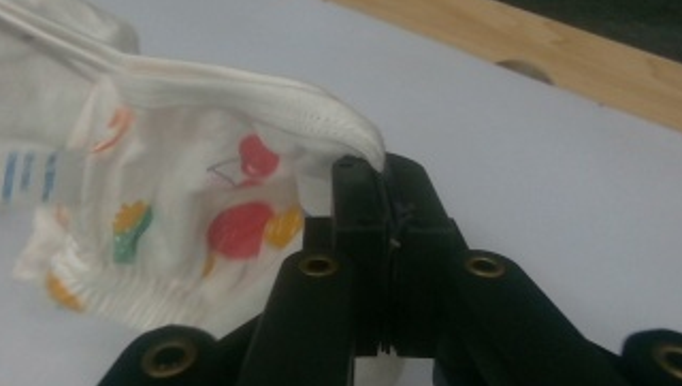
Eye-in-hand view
From where the picture was taken, the spot at pixel column 544, row 56 is about 13.7 inches away.
Relative to the camera, the spot at pixel column 561, row 103 sits at a depth of 11.6 inches.
Along the camera's viewing axis, the garment at column 143, row 180 is 6.2 inches out.
The spot at pixel column 668, row 163 appears at a camera distance of 10.8 inches.
